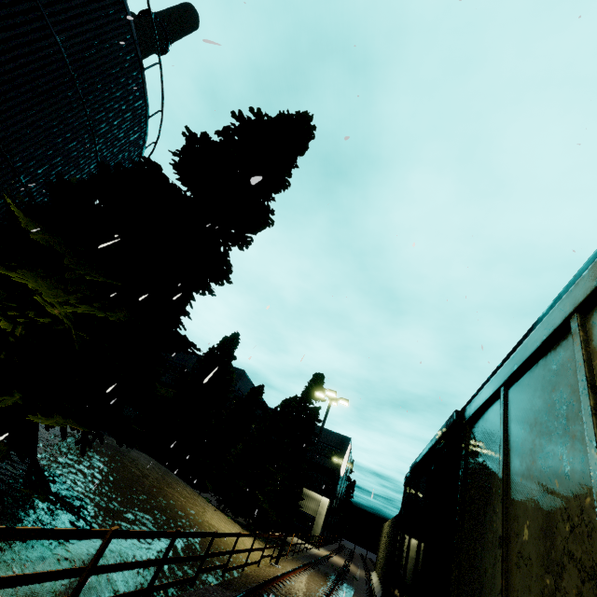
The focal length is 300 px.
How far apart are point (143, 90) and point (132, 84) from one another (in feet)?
2.19

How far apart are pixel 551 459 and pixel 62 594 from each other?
785cm

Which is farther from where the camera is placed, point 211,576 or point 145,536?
point 211,576

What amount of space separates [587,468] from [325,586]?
71.3 ft

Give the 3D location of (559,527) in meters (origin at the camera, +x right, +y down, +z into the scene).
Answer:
(1.61, 1.42, 1.85)

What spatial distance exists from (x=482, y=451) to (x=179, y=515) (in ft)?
48.3

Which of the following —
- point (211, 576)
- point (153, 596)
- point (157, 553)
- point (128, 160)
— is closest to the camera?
point (153, 596)

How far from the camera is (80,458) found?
12.1m

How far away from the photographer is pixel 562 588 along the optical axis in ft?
5.57

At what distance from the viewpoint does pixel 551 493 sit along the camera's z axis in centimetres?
200

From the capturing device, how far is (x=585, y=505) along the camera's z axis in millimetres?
1674

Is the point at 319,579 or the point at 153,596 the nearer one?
the point at 153,596

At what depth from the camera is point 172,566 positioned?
875cm

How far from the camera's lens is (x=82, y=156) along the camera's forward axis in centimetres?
1121

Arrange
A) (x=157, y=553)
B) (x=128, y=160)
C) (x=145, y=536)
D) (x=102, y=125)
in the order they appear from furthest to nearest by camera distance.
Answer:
(x=128, y=160), (x=102, y=125), (x=157, y=553), (x=145, y=536)

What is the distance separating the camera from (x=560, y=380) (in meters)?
2.21

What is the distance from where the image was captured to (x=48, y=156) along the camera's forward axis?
32.4ft

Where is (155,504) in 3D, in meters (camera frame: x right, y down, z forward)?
(-6.07, 8.72, 12.65)

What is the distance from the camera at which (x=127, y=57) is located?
1088 cm

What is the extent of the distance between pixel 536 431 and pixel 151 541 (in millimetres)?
10904

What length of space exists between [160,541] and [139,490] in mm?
4739

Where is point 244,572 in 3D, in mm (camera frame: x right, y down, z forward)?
(-2309, 11787, 12852)

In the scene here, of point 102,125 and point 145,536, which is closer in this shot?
point 145,536
